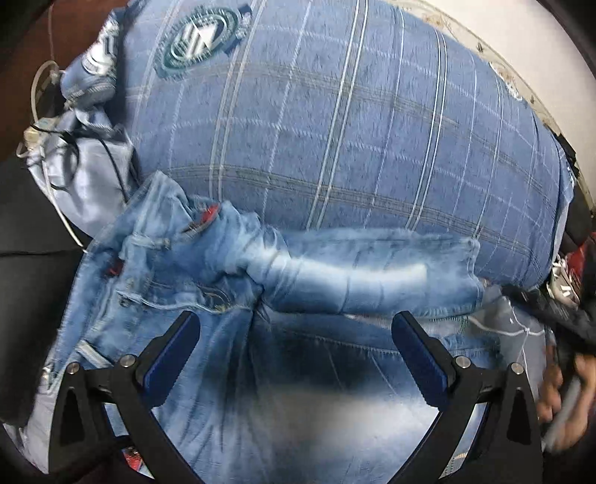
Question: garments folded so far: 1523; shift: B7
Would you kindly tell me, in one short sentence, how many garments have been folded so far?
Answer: So far, 1523 garments have been folded.

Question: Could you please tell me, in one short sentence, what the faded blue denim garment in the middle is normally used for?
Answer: It is normally worn as clothing.

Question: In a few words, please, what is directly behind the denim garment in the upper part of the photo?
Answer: Blue fabric with pale grid lines

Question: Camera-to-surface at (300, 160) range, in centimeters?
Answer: 29.1

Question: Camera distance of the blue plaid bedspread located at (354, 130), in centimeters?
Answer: 27.3

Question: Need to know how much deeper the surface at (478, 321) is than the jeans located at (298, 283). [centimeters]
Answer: 5.7

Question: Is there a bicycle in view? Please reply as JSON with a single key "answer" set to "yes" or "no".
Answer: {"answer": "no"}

